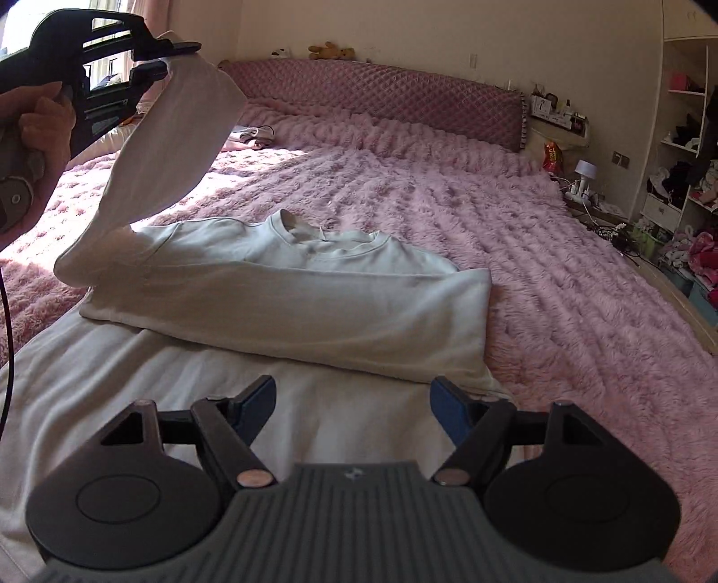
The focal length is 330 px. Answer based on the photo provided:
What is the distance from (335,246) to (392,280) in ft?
0.384

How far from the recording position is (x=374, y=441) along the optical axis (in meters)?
0.230

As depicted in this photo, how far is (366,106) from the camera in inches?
71.84

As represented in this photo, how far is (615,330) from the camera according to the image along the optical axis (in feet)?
1.244

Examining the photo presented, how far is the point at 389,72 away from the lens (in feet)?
5.726

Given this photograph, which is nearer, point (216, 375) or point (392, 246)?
point (216, 375)

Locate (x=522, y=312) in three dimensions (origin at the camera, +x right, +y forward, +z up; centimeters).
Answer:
(22.0, 40.5, -1.5)

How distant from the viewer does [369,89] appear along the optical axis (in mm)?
1790

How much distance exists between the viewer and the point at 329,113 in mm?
1817

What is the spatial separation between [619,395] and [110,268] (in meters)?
0.643

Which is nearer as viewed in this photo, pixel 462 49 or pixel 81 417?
pixel 81 417

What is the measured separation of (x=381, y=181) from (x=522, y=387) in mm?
790

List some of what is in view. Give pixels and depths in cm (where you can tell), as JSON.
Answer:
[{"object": "pale grey-white sweatshirt", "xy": [278, 287], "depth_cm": 38.3}, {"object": "pink blanket", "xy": [516, 251], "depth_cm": 59.4}, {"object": "quilted headboard", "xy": [404, 101], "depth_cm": 178.0}, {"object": "cluttered shelf", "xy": [682, 148]}]

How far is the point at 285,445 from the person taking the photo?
0.218m

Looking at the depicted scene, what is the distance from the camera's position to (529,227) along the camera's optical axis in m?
0.792

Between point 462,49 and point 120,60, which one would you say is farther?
point 462,49

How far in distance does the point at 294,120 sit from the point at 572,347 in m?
1.824

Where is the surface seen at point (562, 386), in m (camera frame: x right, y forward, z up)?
(0.210, 0.287, -0.086)
